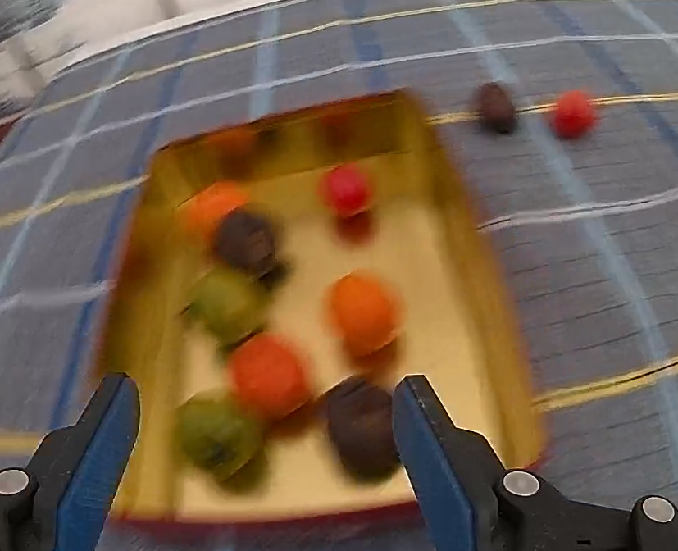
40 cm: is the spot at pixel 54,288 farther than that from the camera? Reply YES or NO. NO
